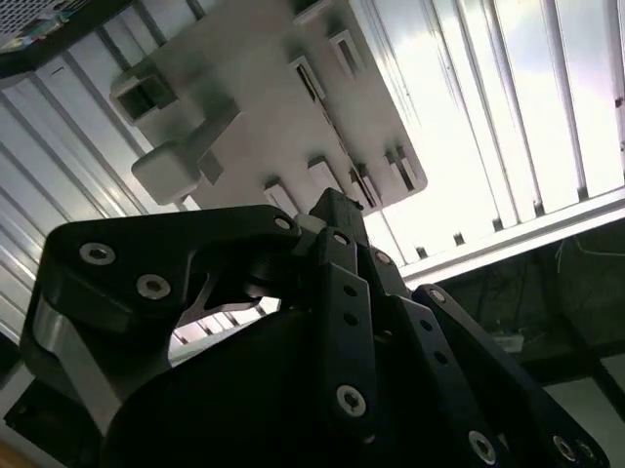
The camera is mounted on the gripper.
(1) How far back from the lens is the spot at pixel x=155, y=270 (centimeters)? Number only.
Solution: 7.9
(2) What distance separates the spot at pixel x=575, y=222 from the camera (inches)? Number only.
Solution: 14.8
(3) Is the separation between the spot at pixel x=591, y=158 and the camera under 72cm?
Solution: yes
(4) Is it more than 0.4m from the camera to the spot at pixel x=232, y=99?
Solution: no
